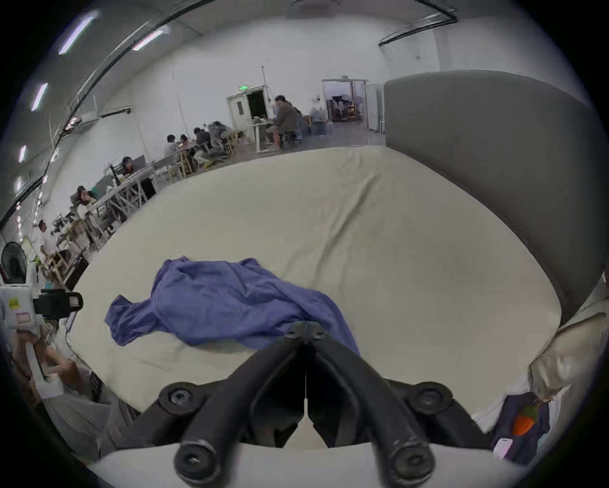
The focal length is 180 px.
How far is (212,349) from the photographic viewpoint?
23.5 cm

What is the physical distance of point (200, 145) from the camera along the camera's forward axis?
360.3 centimetres

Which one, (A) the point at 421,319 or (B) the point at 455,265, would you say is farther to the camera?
(B) the point at 455,265

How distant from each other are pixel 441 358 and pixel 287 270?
0.314m

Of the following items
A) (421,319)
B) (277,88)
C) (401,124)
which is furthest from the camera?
(277,88)

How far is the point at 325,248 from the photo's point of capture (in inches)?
15.18

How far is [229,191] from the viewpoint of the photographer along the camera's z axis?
0.771 meters

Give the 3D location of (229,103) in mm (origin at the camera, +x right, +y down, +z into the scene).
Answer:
(-2739, -5134, 4896)

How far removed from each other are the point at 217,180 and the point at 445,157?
1.217 metres

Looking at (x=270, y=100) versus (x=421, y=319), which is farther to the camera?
(x=270, y=100)

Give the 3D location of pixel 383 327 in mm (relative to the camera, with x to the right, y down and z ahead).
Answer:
(119, 125, 235)

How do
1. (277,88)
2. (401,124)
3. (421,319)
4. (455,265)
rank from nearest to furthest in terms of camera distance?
(421,319) < (455,265) < (401,124) < (277,88)

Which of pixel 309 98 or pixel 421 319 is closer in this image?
pixel 421 319

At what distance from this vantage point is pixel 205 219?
0.586 m

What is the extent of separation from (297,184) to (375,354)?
63.3 centimetres

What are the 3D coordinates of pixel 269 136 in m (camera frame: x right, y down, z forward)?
(-0.875, -2.697, 3.940)

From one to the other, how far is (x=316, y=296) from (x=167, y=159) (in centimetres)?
297.3

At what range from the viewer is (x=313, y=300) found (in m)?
0.193

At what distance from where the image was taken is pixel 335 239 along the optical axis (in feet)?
1.326

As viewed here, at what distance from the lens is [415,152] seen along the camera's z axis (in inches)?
31.33

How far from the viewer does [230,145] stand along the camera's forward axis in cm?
447.9

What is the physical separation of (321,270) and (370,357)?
0.181 meters

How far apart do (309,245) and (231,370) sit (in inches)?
11.42
